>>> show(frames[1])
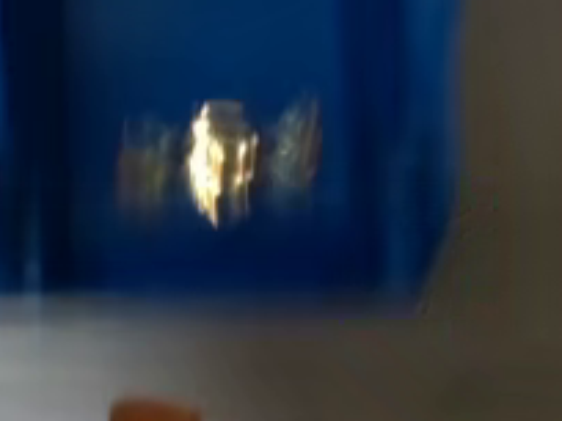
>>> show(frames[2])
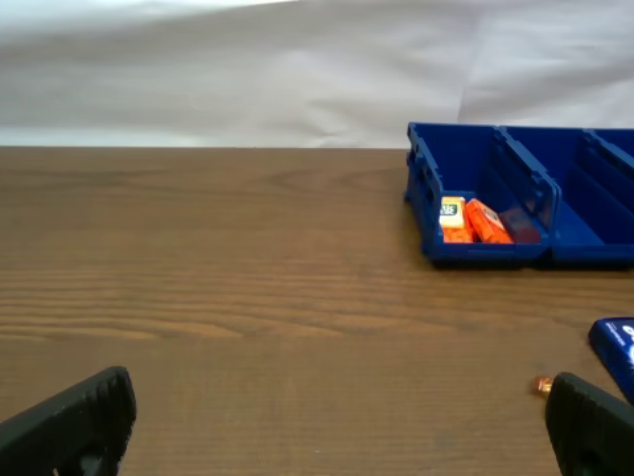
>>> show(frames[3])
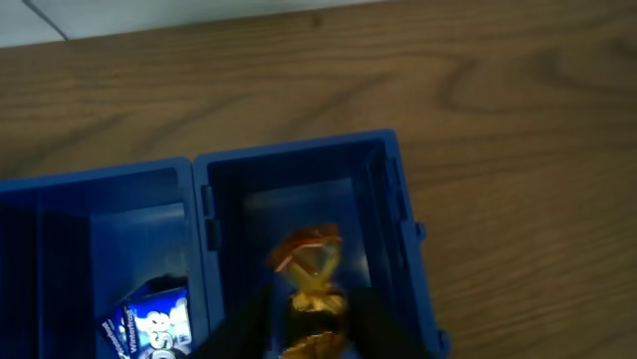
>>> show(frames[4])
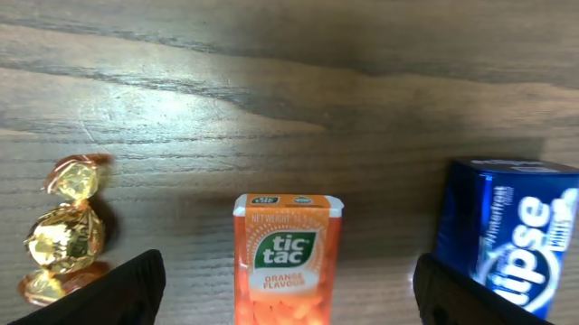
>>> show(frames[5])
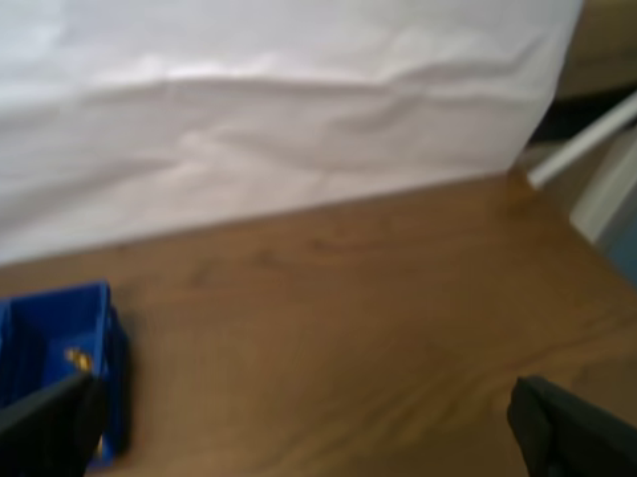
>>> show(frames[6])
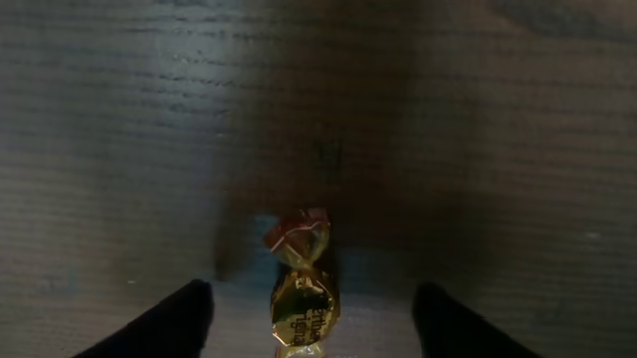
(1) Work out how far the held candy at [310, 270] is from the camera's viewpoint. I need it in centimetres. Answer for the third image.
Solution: 8.8 cm.
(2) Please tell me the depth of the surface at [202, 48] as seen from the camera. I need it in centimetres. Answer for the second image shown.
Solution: 54.2 cm.
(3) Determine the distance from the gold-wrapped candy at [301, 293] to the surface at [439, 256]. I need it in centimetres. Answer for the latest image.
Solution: 4.5 cm.
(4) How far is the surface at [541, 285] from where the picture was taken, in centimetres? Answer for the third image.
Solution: 23.8 cm.
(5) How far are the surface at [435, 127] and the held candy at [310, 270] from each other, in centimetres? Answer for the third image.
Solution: 20.4 cm.
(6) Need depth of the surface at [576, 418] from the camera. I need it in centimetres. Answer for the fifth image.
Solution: 7.7 cm.
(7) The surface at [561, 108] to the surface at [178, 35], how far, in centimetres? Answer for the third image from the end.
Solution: 15.8 cm.
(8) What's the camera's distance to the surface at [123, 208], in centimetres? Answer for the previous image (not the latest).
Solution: 54.7 cm.
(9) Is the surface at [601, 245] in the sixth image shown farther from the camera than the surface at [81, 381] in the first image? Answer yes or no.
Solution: No.
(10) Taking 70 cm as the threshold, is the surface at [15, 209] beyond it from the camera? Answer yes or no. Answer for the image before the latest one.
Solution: No.
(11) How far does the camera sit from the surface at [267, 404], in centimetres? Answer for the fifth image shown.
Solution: 44.3 cm.
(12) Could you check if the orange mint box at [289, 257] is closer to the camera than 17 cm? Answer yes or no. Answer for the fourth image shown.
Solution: Yes.
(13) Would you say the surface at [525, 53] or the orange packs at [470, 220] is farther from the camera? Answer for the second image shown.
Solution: The surface at [525, 53].
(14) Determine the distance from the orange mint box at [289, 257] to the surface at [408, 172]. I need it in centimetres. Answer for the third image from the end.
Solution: 6.2 cm.
